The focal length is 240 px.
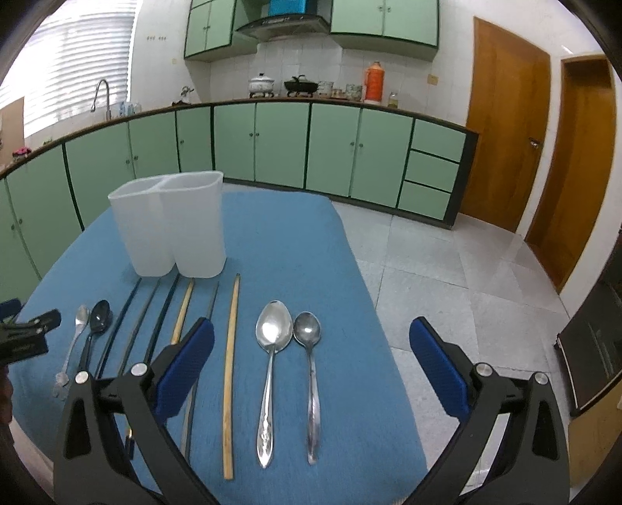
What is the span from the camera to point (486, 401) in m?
0.048

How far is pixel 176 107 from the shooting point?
4.368 ft

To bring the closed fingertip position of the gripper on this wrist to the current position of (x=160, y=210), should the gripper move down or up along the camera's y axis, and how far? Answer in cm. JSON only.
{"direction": "up", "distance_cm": 8.6}

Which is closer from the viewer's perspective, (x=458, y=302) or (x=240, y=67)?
(x=458, y=302)

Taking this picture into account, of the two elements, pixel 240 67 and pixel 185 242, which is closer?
pixel 185 242

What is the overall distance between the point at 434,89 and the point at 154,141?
2238mm

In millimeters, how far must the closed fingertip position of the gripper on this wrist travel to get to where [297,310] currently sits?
132

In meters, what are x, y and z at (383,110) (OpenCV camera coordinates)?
(0.465, -0.955, 1.325)

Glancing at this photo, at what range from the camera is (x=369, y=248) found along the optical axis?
1.312 m

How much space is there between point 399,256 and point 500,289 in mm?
682

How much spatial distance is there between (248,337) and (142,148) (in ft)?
5.454

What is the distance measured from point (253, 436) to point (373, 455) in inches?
3.77

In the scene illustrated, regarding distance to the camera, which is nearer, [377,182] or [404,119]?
[404,119]

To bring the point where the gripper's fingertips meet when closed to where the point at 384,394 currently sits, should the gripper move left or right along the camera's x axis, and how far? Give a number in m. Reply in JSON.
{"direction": "right", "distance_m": 0.063}

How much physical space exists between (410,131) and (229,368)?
5.385 ft

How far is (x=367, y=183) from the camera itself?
165.1 centimetres

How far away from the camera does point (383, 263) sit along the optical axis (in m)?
1.199

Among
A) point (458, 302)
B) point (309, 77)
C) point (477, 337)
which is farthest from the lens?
point (309, 77)

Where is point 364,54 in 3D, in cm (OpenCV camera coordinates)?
(44.9, -174.0, 149.6)

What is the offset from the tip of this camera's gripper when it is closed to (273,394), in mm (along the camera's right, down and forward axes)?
(-34, 82, 47)

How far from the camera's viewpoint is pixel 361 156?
1.559 m

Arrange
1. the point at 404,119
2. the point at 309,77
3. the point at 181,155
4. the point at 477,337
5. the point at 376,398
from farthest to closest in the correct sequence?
the point at 309,77 > the point at 181,155 > the point at 404,119 > the point at 477,337 > the point at 376,398

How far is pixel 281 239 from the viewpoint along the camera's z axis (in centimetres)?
37.4

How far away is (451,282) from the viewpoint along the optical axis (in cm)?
111.1

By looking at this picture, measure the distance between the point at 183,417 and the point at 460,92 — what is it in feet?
7.827

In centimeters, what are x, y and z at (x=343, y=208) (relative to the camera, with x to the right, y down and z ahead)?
(22.2, -34.4, 172.3)

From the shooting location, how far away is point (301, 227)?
1.339 ft
